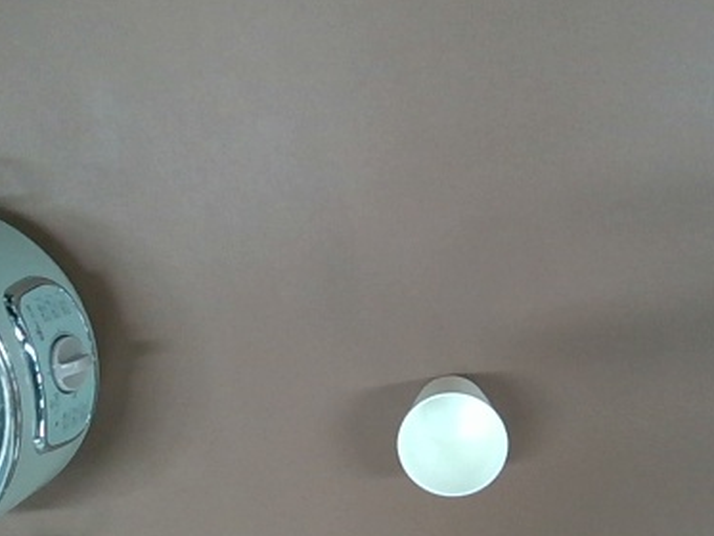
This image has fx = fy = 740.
**Question:** Tell me how far it is between the table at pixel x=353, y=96 and the white cup at pixel x=450, y=439. Use mm. Answer in JSON.
**Answer:** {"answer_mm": 263}

**Question:** Before I do anything, I need to know how wide the white cup is. Use mm. Answer in JSON.
**Answer:** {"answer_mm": 78}

